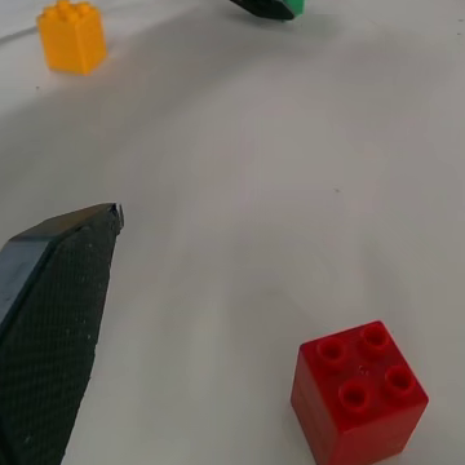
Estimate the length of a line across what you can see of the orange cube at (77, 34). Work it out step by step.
Physical span: about 4.1 cm
Edge pixels: (41, 41), (102, 31)
Span in the image = sqrt((102 - 41)^2 + (41 - 31)^2) = 62 px
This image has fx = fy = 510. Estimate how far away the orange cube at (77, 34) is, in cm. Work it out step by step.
Distance from the camera = focal length * physical span / span in the image = 510 * 4.1 / 62 = 33.7 cm
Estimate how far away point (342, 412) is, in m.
0.148
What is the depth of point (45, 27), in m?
0.332
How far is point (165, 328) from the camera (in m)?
0.207
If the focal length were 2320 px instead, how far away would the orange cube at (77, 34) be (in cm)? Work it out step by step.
Distance from the camera = focal length * physical span / span in the image = 2320 * 4.1 / 62 = 153.4 cm
